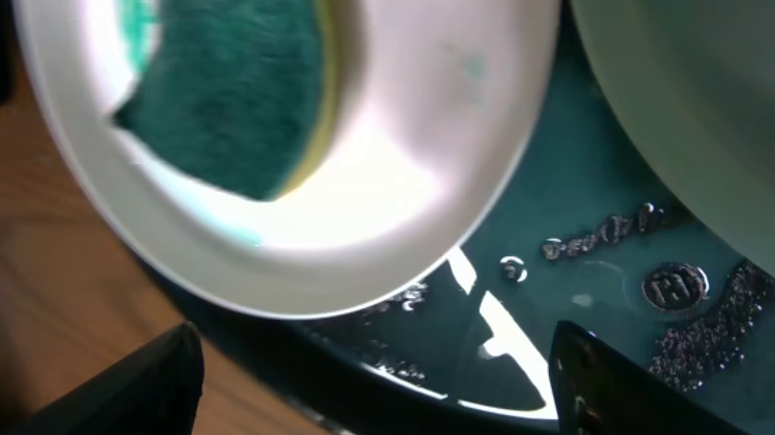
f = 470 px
Query: Looking at the wrist camera feed, what's the up/down separation between the sponge plate at (x=402, y=163) and the gripper's pointing line (millimeters)? A rough figure will do.
Result: Nudge it 20mm up.
Query: In the direction the gripper is pointing, how far off is the sponge plate at (x=402, y=163) (millimeters)? A rough figure will do.
Result: 62mm.
Query: teleop check: sideways distance from claw to the sponge plate at (x=402, y=163) (millimeters)? A rough figure will do.
Result: Approximately 10mm right.
